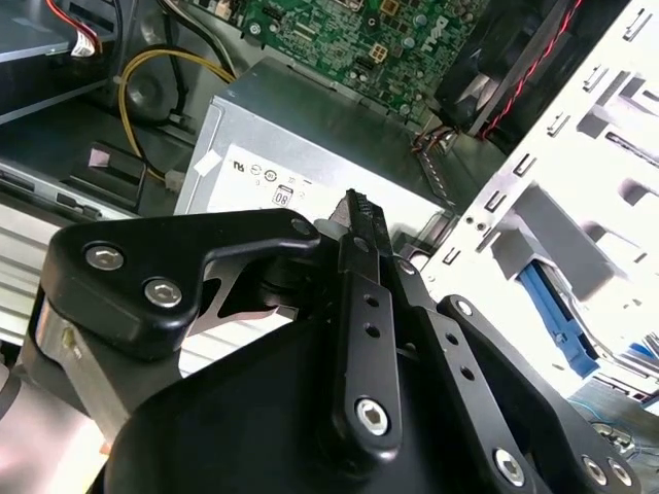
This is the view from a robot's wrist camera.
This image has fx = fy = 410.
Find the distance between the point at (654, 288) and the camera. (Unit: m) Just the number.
0.434

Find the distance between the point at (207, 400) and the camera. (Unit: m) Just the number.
0.062

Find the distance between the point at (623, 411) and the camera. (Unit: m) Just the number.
1.740

